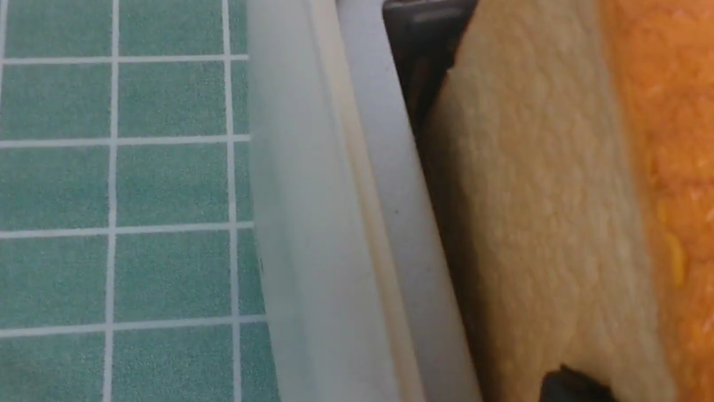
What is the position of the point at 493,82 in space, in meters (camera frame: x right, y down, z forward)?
(0.023, -0.020, 0.140)

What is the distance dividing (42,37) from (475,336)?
0.869 feet

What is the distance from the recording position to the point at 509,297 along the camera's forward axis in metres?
0.140

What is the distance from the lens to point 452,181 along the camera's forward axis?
0.548ft

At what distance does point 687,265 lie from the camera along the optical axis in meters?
0.087

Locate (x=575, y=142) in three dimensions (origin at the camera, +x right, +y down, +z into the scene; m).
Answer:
(0.029, -0.008, 0.109)

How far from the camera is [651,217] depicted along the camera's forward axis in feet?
0.295

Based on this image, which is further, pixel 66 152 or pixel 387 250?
pixel 66 152

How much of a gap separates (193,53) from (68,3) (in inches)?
2.36

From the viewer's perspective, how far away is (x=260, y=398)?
0.295m

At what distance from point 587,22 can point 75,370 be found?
24.6 cm

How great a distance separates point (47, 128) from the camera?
0.328 meters

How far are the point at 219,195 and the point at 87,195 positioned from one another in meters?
0.053

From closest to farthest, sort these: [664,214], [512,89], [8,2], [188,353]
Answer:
1. [664,214]
2. [512,89]
3. [188,353]
4. [8,2]

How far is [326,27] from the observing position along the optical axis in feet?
0.518

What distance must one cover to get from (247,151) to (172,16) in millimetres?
75

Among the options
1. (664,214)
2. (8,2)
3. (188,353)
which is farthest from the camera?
(8,2)

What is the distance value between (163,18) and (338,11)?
0.217 m

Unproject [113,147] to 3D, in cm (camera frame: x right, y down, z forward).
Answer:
(-10.1, -2.2, 32.9)

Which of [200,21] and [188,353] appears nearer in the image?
[188,353]

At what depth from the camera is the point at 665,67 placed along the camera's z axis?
0.094 m

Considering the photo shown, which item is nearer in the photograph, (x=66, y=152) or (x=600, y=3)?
(x=600, y=3)

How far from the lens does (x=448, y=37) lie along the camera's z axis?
0.584 feet
